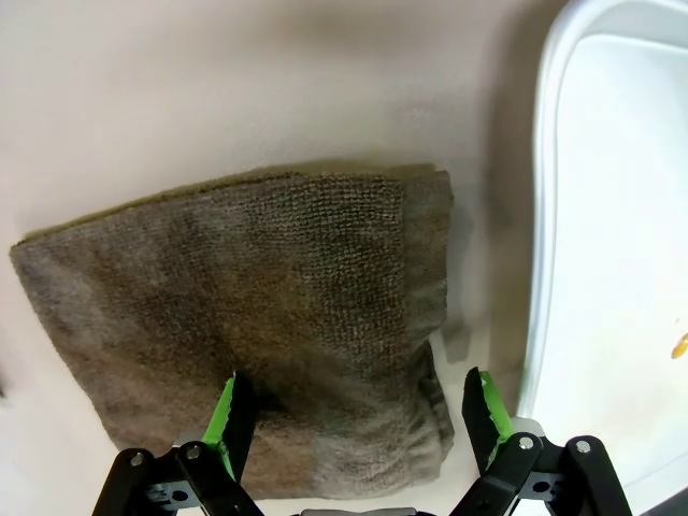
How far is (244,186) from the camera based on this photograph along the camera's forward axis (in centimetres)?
11.2

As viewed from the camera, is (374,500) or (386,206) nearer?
(386,206)

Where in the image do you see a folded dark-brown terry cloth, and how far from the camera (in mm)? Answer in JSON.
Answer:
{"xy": [270, 312], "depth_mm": 128}

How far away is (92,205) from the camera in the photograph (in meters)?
0.123

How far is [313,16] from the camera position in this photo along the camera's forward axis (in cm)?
10.1

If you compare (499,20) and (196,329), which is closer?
(499,20)

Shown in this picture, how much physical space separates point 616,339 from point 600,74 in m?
0.123

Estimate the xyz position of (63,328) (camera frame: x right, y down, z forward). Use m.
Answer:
(-0.117, 0.026, 0.134)

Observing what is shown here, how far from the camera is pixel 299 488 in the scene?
0.176 metres

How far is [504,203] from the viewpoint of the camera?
0.422ft

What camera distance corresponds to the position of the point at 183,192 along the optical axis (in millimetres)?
122

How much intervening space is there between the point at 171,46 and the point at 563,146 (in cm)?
13.4

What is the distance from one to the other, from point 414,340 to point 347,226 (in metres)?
0.047

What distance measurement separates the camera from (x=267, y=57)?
106 millimetres

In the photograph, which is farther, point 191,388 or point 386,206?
point 191,388

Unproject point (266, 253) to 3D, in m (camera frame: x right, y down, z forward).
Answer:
(-0.024, -0.004, 0.118)

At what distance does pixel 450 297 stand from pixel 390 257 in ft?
0.134

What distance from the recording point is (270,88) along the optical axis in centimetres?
11.0
